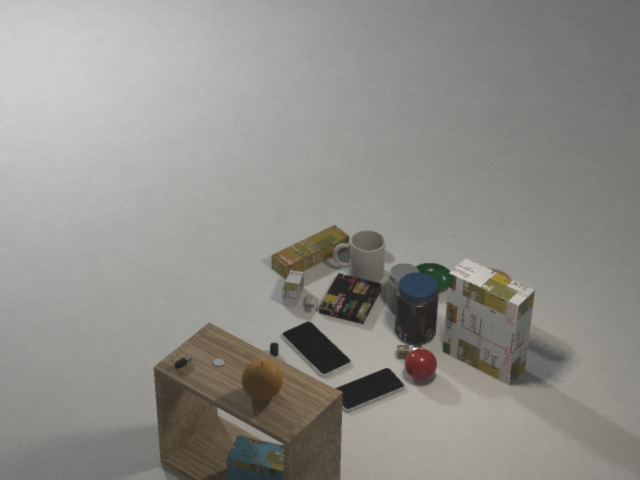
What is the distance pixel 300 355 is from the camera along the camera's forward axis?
3.199m

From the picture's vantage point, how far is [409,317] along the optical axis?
125.47 inches

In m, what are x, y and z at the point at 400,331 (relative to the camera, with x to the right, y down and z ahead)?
(0.167, 0.190, 3.226)

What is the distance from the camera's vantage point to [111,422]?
9.988ft

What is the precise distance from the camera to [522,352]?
10.260ft

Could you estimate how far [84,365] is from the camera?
3.172m

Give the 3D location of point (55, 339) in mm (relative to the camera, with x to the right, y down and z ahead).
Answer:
(-550, 207, 3234)

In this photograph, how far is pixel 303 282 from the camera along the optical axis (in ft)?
11.031

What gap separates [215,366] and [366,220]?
0.856 meters

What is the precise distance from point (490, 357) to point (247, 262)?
620mm

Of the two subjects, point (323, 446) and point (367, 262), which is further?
point (367, 262)

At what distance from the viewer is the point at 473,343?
314.5cm

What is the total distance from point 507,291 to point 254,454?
0.598 m

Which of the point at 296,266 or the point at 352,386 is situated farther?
the point at 296,266

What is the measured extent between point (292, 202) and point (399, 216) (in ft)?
0.828

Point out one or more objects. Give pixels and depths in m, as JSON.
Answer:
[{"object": "box", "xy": [309, 251], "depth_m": 3.414}, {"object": "mug", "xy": [364, 255], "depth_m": 3.336}]

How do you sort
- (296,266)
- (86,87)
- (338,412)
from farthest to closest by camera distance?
(86,87) → (296,266) → (338,412)

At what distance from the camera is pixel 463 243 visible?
350.5 cm
